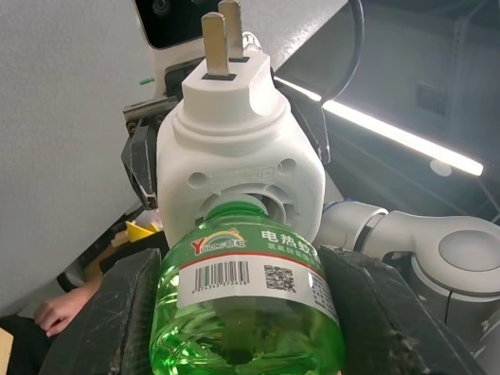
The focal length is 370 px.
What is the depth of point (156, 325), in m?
0.077
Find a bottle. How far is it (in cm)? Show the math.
Location: (247, 335)
Endpoints: (153, 329), (324, 281)
Span in the image = √((324 − 153)² + (329 − 281)²) = 178 px
True span ≈ 3.8 cm
Distance from the camera = focal length × true span ÷ span in the image = 370 × 3.8 ÷ 178 = 7.9 cm
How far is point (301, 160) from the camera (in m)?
0.104
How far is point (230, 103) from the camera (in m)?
0.094
